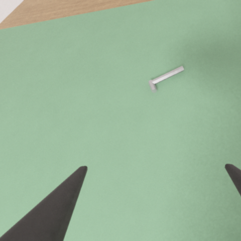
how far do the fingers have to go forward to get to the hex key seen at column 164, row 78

25 centimeters

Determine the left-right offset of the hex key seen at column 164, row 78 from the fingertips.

3 centimeters right

